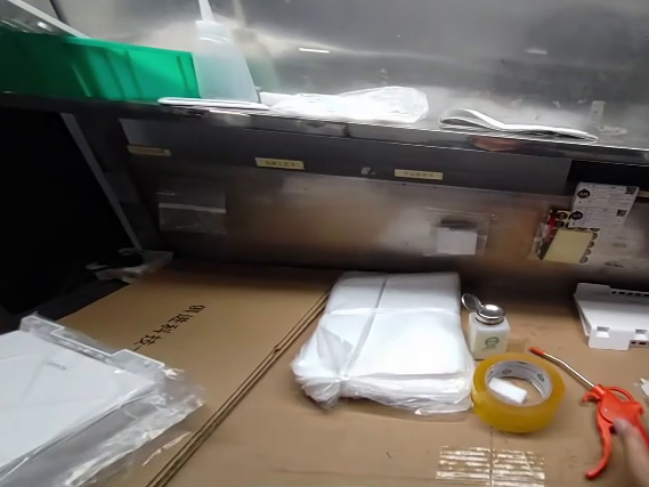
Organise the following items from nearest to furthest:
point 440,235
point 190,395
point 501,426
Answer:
1. point 501,426
2. point 190,395
3. point 440,235

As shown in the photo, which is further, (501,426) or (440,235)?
(440,235)

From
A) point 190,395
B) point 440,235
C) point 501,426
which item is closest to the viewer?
point 501,426

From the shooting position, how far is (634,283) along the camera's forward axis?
520mm

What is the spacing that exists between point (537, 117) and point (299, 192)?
68.9 cm

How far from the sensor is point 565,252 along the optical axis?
54.2 centimetres

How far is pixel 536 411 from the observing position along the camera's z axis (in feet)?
1.200

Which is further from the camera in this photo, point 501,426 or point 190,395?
point 190,395

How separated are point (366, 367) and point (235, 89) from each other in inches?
20.30

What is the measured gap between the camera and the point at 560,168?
0.551m

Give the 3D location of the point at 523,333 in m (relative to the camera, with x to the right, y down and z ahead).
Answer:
(0.306, 0.198, 0.516)

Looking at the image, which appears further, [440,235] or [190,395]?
[440,235]

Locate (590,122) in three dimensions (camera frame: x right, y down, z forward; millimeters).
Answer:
(366, -240, 426)

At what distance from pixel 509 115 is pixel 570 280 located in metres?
0.420

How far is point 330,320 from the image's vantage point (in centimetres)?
56.4

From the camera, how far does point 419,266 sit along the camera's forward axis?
0.723 meters

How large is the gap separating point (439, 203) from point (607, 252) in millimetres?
469

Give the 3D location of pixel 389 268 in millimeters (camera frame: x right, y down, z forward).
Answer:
(125, 66, 750)

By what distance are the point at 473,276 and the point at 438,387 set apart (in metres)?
0.315

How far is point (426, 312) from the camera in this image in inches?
21.48

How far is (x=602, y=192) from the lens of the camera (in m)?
0.455

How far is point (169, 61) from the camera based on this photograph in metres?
0.560

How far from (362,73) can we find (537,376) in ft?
1.956
